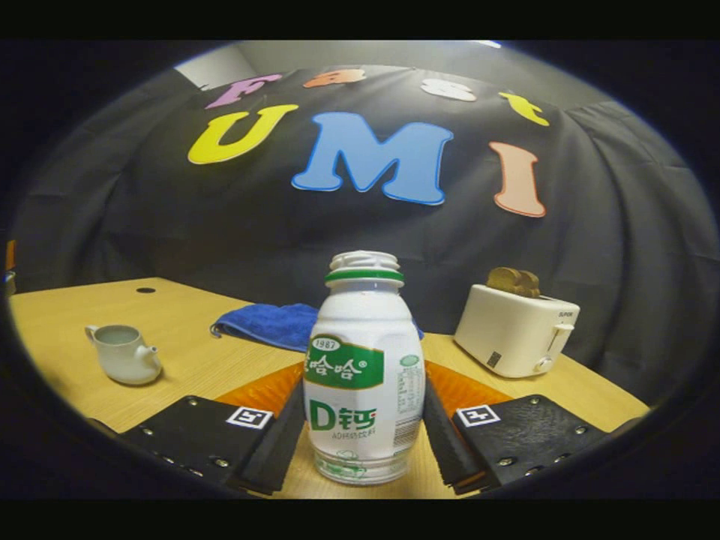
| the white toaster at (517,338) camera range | 12 inches. |
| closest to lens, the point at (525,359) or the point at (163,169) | The point at (525,359). |
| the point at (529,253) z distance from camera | 22 inches. |
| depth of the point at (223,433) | 2 inches. |
